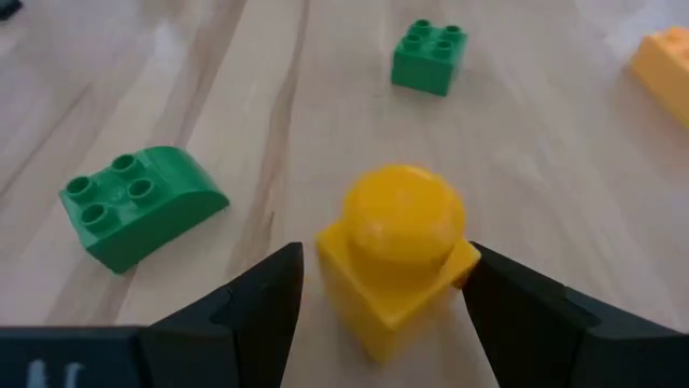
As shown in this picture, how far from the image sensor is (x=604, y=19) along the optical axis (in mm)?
217

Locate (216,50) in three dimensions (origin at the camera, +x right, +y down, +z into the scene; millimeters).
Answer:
(-75, -85, 203)

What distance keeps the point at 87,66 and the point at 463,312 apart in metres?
0.229

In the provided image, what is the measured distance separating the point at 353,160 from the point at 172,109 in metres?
0.095

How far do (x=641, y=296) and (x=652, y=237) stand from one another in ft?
0.086

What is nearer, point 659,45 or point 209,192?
point 209,192

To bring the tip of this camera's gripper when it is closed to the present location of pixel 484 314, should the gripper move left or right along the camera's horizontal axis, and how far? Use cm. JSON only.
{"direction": "right", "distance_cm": 2.5}

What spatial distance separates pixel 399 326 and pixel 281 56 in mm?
169

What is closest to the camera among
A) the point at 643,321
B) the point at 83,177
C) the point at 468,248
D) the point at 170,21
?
the point at 643,321

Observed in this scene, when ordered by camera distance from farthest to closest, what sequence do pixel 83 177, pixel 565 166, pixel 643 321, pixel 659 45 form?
pixel 659 45 > pixel 565 166 > pixel 83 177 > pixel 643 321

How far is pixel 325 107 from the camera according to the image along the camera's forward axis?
0.169 metres

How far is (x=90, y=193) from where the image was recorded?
0.113 meters

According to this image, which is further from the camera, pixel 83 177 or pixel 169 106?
pixel 169 106

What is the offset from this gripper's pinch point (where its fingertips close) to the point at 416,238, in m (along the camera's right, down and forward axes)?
(0.003, -0.010, -0.041)

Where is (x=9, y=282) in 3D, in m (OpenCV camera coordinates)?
(-0.112, 0.029, 0.116)

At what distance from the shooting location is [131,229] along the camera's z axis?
0.110 m

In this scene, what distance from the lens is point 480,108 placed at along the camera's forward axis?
16.6 centimetres

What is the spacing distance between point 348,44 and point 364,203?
0.159 meters

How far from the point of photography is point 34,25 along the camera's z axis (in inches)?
8.84

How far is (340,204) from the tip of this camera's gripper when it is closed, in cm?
3.1

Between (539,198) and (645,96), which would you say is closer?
(539,198)

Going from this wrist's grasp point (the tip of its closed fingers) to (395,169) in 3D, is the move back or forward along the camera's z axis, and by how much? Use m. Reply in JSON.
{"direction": "back", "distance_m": 0.031}

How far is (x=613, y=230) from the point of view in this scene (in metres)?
0.124

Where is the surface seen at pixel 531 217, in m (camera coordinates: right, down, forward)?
(0.068, 0.008, 0.128)

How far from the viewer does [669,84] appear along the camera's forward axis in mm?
161

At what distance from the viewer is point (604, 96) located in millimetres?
171

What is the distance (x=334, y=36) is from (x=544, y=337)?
19.5cm
